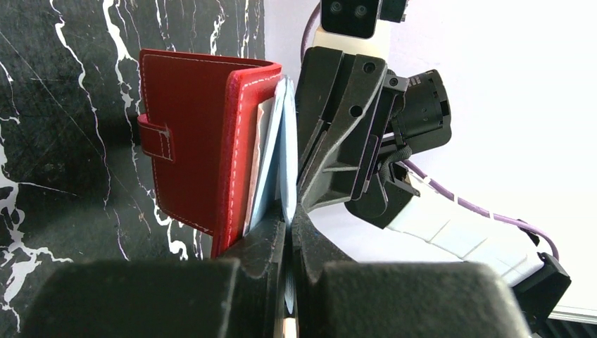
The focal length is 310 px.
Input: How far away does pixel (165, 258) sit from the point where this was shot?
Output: It's roughly 0.257 metres from the lens.
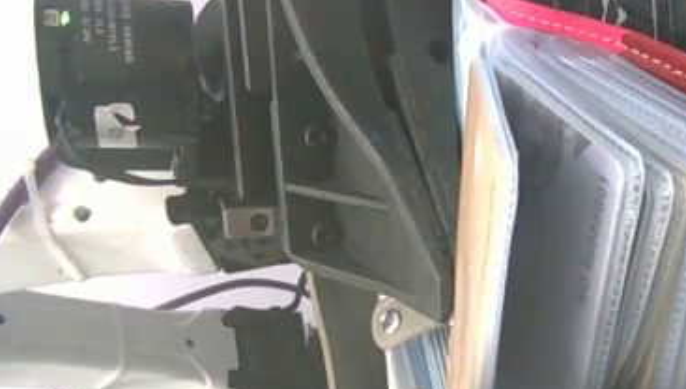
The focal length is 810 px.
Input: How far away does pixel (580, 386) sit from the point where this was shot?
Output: It's roughly 0.139 metres from the lens.
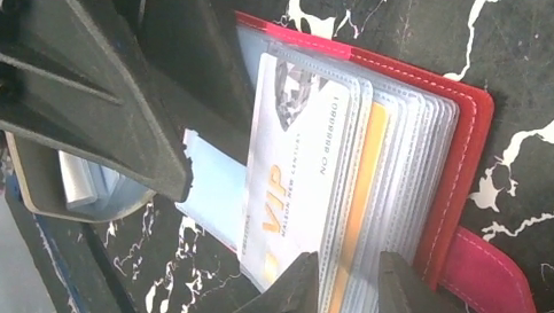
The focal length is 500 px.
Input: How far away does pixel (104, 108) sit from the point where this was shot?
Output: It's roughly 0.175 metres from the lens.
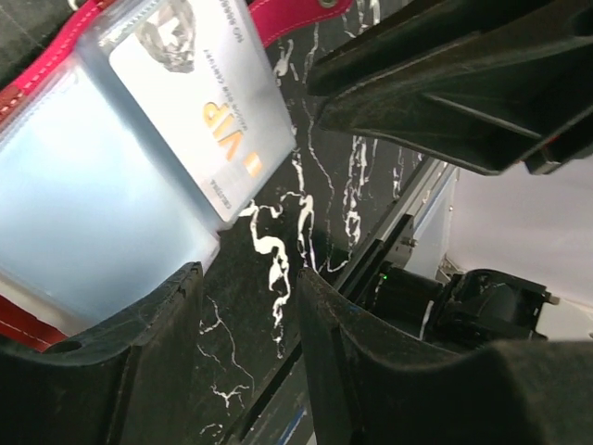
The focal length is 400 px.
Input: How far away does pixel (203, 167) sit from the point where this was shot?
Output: It's roughly 0.156 metres from the lens.
